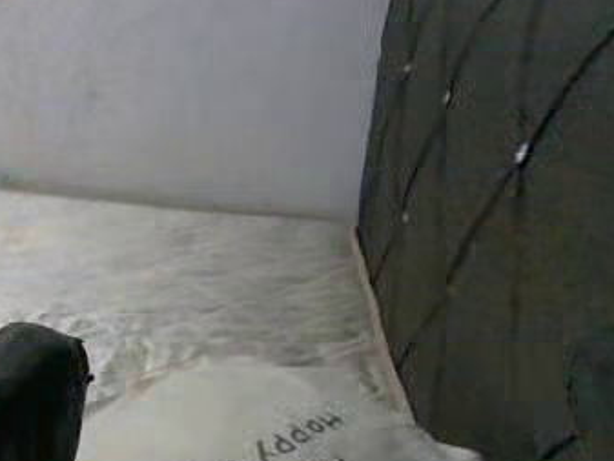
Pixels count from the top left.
What's the distance from my viewpoint to the point at (319, 245)? Answer: About 1225 millimeters.
Which is farther from the spot the photo was taken from, the point at (108, 325) or the point at (323, 266)? Answer: The point at (323, 266).
Which of the point at (600, 225) and the point at (563, 132) is at the greater distance from the camera? Answer: The point at (563, 132).
Is distance camera to the point at (17, 210) smaller than 800 millimeters? (Y/N) Answer: N.
